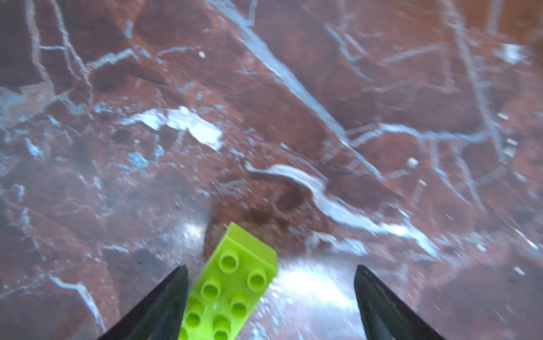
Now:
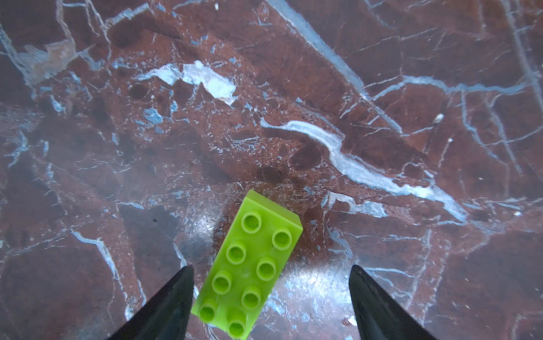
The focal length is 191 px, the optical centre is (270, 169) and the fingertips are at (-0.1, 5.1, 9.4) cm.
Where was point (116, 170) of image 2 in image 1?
[98, 213]
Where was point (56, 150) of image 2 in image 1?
[33, 195]
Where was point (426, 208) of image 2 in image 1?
[402, 245]
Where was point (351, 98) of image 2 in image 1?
[332, 144]
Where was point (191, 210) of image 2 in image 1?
[177, 252]
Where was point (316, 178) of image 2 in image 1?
[301, 218]
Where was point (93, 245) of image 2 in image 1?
[74, 290]
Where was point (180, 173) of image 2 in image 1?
[165, 216]
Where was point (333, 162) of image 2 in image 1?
[316, 203]
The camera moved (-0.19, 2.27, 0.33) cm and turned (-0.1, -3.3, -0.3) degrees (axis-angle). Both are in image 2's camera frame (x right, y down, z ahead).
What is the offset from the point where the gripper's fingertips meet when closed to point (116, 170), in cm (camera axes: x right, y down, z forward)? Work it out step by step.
Match in image 1: (98, 213)
Lens distortion: small, but non-square pixels can throw off triangulation
Depth by eye ≈ 11.1 cm
Right of the camera = (x − centre x) × depth / focal length = (116 − 270) × 11.1 / 191 = -8.9 cm
Down from the camera = (y − centre y) × depth / focal length = (170 − 169) × 11.1 / 191 = 0.1 cm
From the fingertips = (right, down, depth) − fingertips = (-8.9, 0.1, 11.1) − (-0.1, 5.1, 9.4) = (-8.8, -5.0, 1.7) cm
Is that point where the fingertips would close? no
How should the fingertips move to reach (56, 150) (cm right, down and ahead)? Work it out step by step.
Match in image 1: (33, 195)
Lens distortion: small, but non-square pixels can throw off triangulation
Depth by eye ≈ 11.1 cm
Right of the camera = (x − centre x) × depth / focal length = (56 − 270) × 11.1 / 191 = -12.4 cm
Down from the camera = (y − centre y) × depth / focal length = (150 − 169) × 11.1 / 191 = -1.1 cm
From the fingertips = (right, down, depth) − fingertips = (-12.4, -1.1, 11.1) − (-0.1, 5.1, 9.4) = (-12.3, -6.2, 1.7) cm
Is that point where the fingertips would close? no
